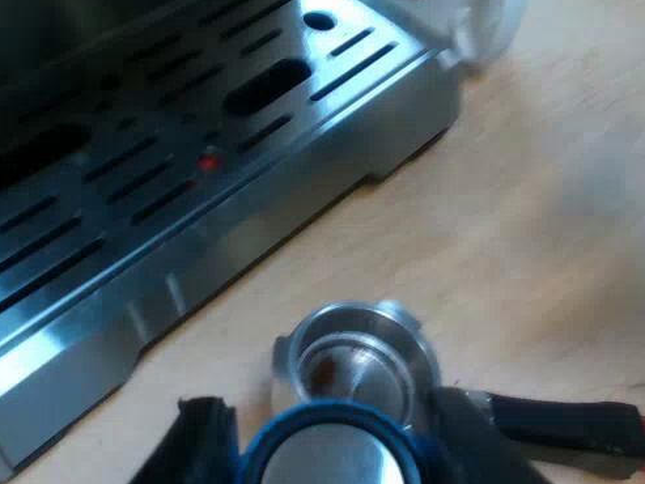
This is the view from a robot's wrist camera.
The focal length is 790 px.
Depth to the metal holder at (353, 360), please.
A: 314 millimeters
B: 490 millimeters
A
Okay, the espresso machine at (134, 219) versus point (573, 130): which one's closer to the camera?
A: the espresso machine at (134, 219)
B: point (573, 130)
A
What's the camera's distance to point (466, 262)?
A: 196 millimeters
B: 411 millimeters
B
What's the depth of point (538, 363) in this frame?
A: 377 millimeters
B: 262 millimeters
A
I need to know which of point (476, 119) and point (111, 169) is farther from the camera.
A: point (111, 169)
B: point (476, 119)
B
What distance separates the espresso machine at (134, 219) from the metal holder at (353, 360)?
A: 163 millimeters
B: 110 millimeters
B
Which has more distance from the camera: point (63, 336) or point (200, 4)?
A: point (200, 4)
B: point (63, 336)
A
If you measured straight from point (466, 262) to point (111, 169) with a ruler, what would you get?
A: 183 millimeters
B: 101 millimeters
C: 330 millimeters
A
